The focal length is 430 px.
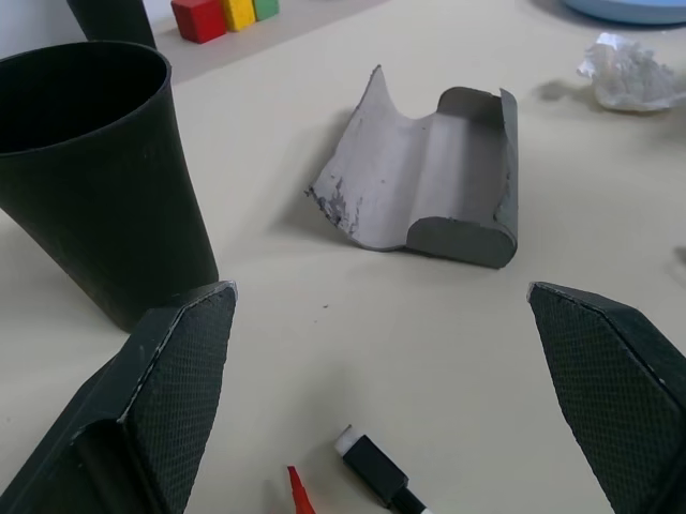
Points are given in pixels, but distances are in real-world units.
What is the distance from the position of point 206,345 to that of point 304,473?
99 mm

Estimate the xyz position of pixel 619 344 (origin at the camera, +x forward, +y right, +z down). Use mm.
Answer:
(69, 45, 14)

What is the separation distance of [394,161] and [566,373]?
0.233 meters

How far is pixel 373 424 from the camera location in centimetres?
17.0

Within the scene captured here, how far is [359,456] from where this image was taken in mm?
155

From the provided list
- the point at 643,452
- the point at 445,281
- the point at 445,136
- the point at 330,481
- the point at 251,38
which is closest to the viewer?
the point at 643,452

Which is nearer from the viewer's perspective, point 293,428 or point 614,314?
point 614,314

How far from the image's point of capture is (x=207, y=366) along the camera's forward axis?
82mm

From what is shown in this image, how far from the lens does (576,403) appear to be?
0.083m

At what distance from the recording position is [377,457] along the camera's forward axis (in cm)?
15.3

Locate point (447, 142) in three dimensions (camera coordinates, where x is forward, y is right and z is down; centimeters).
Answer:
(31.2, 7.5, -8.6)

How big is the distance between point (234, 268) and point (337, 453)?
116 mm

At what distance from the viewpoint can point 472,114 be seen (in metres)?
0.321

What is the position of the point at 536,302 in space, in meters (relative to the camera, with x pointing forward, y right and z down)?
(0.101, 0.046, 0.010)

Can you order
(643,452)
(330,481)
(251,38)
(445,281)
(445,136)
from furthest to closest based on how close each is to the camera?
1. (251,38)
2. (445,136)
3. (445,281)
4. (330,481)
5. (643,452)

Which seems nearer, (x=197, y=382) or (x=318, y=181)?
(x=197, y=382)

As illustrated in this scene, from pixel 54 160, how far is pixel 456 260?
0.185 m

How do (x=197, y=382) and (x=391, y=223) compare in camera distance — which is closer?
(x=197, y=382)

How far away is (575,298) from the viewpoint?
8.5 cm

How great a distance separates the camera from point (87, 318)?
0.695 ft

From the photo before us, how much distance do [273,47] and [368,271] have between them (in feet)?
1.127

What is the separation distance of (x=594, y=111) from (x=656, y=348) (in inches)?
13.31

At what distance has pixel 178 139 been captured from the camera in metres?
0.171
